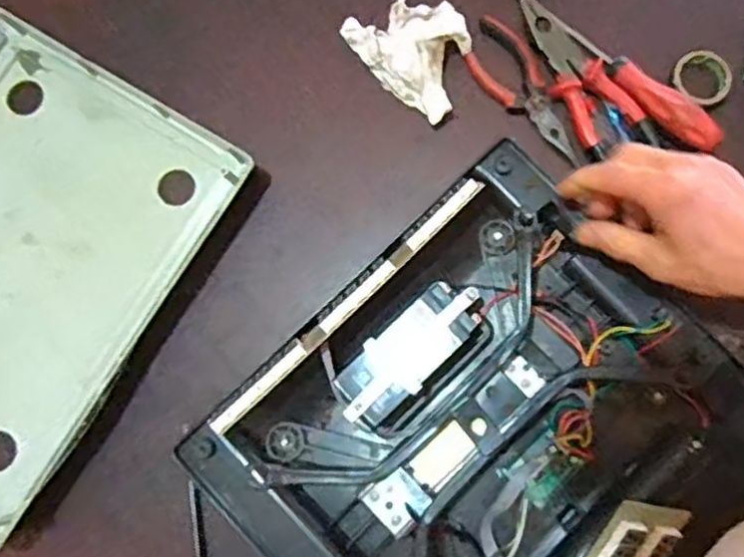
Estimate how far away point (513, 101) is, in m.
0.592
